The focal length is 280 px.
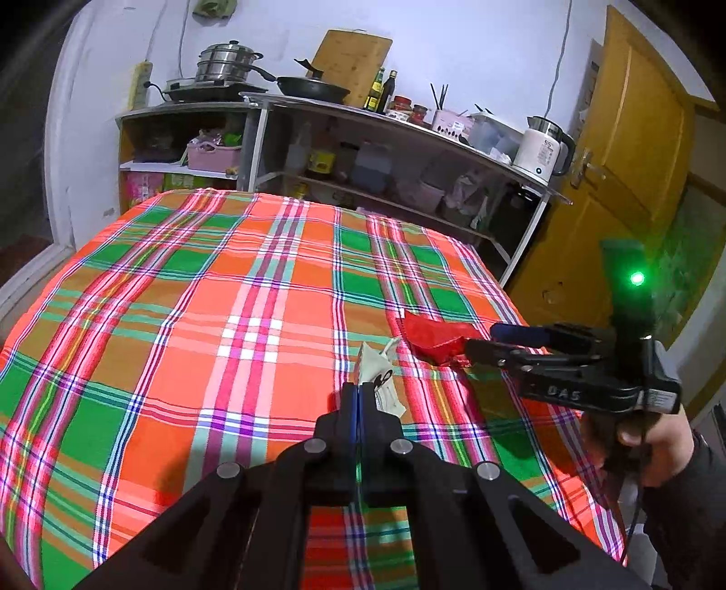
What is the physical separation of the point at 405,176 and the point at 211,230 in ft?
3.431

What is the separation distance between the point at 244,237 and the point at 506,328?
302 mm

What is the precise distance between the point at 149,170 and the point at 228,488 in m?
1.277

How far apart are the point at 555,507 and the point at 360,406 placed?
187 mm

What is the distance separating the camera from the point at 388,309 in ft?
0.893

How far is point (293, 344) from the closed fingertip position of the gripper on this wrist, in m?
0.086

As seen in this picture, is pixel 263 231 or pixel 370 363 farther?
pixel 263 231

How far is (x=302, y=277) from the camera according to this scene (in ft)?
0.886

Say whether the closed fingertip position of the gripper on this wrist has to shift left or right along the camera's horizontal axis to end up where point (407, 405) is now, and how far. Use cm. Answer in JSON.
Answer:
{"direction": "right", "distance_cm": 3.3}

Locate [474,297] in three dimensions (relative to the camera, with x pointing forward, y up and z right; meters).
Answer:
(0.344, 0.026, 0.150)

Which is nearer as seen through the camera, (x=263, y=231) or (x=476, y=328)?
(x=476, y=328)

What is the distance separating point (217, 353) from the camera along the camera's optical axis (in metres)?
0.174

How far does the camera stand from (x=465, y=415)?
19.4 cm

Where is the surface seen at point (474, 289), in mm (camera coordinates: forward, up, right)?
(362, 38, 158)

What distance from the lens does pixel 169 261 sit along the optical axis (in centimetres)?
23.5

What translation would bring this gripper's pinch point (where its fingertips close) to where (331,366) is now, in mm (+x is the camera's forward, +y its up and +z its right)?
(66, 0, -20)

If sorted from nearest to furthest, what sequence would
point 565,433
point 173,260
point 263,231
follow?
point 565,433 → point 173,260 → point 263,231

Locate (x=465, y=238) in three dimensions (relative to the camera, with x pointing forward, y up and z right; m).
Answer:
(1.184, 0.362, 0.485)

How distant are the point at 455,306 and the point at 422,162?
1080mm

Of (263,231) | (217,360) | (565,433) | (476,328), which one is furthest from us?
(263,231)

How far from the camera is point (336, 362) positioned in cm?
20.1

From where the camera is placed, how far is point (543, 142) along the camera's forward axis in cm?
62.8

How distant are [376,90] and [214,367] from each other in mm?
1249

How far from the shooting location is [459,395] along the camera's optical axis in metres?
0.209

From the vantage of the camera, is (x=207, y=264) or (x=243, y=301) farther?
(x=207, y=264)

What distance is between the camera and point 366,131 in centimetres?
100.0

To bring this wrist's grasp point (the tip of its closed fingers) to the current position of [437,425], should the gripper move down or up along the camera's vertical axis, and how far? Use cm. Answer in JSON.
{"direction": "down", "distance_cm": 4.1}
